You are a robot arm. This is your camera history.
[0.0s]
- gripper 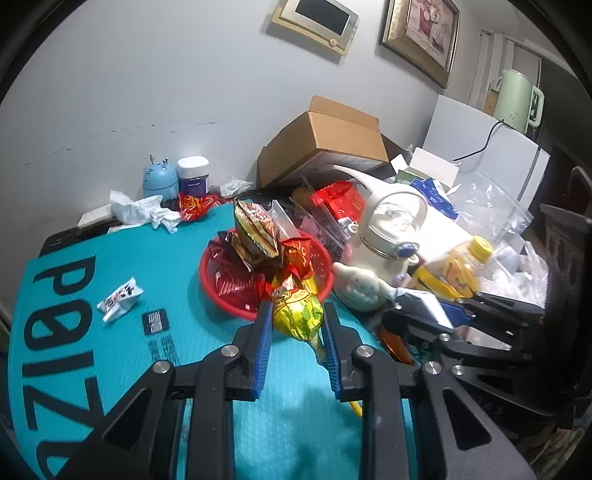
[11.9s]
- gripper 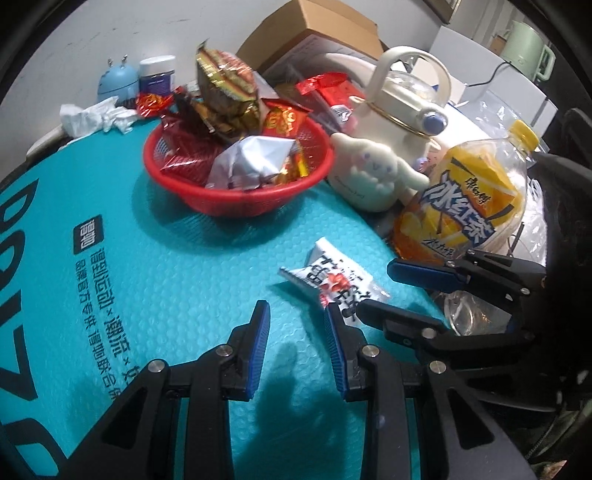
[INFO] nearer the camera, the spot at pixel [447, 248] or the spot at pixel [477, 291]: the spot at pixel [477, 291]
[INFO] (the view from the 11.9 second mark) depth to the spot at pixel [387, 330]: 4.2 inches
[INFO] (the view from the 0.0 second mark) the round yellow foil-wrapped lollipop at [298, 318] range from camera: 4.2 inches
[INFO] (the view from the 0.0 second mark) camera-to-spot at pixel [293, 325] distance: 4.2 inches
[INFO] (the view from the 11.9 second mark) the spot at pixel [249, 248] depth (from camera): 7.5 inches
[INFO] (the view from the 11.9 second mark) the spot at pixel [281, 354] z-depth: 5.8 inches
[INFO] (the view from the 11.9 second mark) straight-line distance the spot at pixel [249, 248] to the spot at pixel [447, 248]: 7.2 inches
